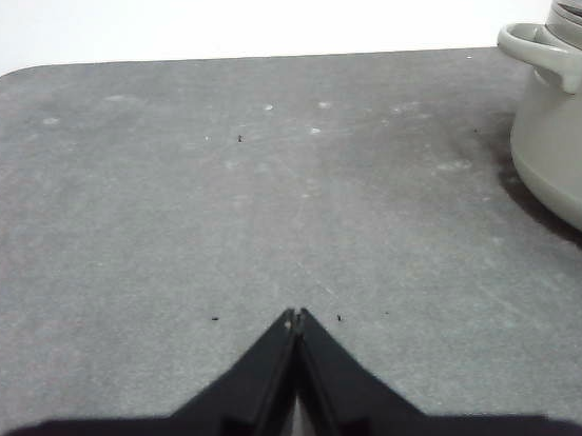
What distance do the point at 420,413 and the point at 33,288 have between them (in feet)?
0.972

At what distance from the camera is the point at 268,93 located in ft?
1.937

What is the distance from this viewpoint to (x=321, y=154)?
1.479 ft

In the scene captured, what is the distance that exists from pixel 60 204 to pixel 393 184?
27.2cm

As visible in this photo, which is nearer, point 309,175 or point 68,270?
point 68,270

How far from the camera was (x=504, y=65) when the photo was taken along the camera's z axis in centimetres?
64.0

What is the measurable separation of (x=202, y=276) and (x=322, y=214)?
107mm

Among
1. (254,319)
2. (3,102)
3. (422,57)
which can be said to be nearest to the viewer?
(254,319)

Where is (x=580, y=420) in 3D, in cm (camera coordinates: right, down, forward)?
(13.5, 9.5, 22.1)

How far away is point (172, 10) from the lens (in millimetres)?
681

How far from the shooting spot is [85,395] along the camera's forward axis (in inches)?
9.52

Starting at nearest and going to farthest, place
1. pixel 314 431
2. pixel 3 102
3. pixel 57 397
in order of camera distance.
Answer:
pixel 314 431, pixel 57 397, pixel 3 102

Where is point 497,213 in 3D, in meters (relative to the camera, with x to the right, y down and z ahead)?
(0.156, -0.004, 0.362)

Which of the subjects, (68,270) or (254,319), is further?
(68,270)

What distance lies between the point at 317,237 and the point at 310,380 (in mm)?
251

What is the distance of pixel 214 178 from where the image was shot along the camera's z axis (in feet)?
1.372

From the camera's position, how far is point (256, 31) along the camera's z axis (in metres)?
0.700

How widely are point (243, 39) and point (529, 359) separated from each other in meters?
0.598

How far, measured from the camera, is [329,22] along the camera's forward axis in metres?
0.696

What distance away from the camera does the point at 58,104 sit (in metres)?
0.579

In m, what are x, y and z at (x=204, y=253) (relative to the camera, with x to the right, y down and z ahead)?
(-0.060, 0.025, 0.333)

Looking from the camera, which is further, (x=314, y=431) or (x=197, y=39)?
(x=197, y=39)

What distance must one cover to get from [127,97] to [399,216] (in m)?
0.392
